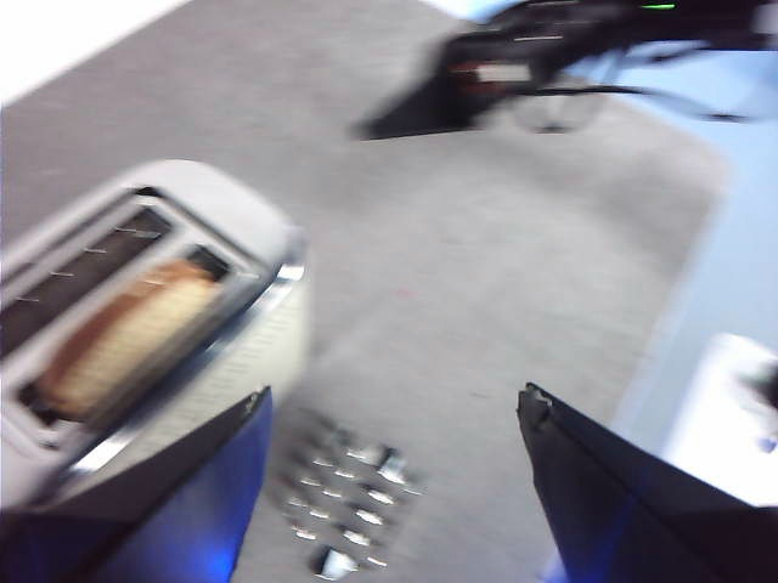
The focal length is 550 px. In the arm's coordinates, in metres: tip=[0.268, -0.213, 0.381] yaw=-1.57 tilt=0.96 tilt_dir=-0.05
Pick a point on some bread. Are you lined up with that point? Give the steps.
Bread: pixel (165, 298)
Spot straight below the gripper: below the picture
Error right in the picture ≈ -0.123 m
Error up in the picture ≈ 0.125 m
Picture right, in the arm's axes = (cos(yaw), sin(yaw)) = (cos(-1.57), sin(-1.57)) = (0.001, -1.000)
Picture up, in the arm's axes = (-sin(yaw), cos(yaw)) = (1.000, 0.001)
Move = error right · picture right + error up · picture up = -0.123 · (0.001, -1.000) + 0.125 · (1.000, 0.001) = (0.125, 0.123) m
Target = tip + move = (0.268, -0.213) + (0.125, 0.123) = (0.393, -0.090) m
Distance to move = √(0.125² + 0.123²) = 0.175 m
Lined up (within 0.02 m)? 0.175 ≥ 0.02, so no
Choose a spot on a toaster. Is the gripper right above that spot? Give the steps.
Toaster: pixel (168, 211)
Spot straight below the gripper: below the picture
Error right in the picture ≈ -0.149 m
Error up in the picture ≈ 0.213 m
Picture right, in the arm's axes = (cos(yaw), sin(yaw)) = (cos(-1.57), sin(-1.57)) = (0.001, -1.000)
Picture up, in the arm's axes = (-sin(yaw), cos(yaw)) = (1.000, 0.001)
Move = error right · picture right + error up · picture up = -0.149 · (0.001, -1.000) + 0.213 · (1.000, 0.001) = (0.213, 0.149) m
Target = tip + move = (0.268, -0.213) + (0.213, 0.149) = (0.481, -0.064) m
Distance to move = √(0.213² + 0.149²) = 0.260 m
Lined up (within 0.02 m)? 0.260 ≥ 0.02, so no
